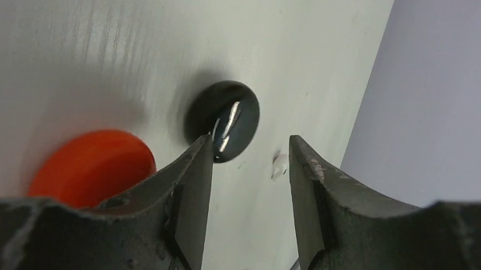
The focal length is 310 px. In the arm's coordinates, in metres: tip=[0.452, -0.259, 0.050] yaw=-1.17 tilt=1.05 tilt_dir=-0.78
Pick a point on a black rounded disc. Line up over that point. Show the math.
Black rounded disc: at (224, 112)
Going straight down, the gripper lands at: (217, 127)
Gap right in the picture ≈ 0.005 m
Gap up in the picture ≈ 0.008 m
Picture right, in the arm's axes = (cos(yaw), sin(yaw)) = (cos(-1.17), sin(-1.17)) = (0.390, -0.921)
Picture up, in the arm's axes = (-sin(yaw), cos(yaw)) = (0.921, 0.390)
Move = gap right · picture right + gap up · picture up = 0.005 · (0.390, -0.921) + 0.008 · (0.921, 0.390) = (0.009, -0.001) m
Goal = tip + move = (0.452, -0.259) + (0.009, -0.001) = (0.461, -0.260) m
Distance to move = √(0.009² + (-0.001)²) = 0.009 m
Lined up already (within 0.02 m)? 0.009 < 0.02, so yes
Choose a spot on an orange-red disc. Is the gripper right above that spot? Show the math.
Orange-red disc: at (101, 163)
Going straight down, the gripper lands at: (217, 127)
Gap right in the picture ≈ -0.060 m
Gap up in the picture ≈ 0.021 m (as if seen from straight overhead; perspective puts the point's pixel below the landing spot)
Picture right, in the arm's axes = (cos(yaw), sin(yaw)) = (cos(-1.17), sin(-1.17)) = (0.390, -0.921)
Picture up, in the arm's axes = (-sin(yaw), cos(yaw)) = (0.921, 0.390)
Move = gap right · picture right + gap up · picture up = -0.060 · (0.390, -0.921) + 0.021 · (0.921, 0.390) = (-0.004, 0.063) m
Goal = tip + move = (0.452, -0.259) + (-0.004, 0.063) = (0.448, -0.196) m
Distance to move = √((-0.004)² + 0.063²) = 0.063 m
Lined up (within 0.02 m)? 0.063 ≥ 0.02, so no
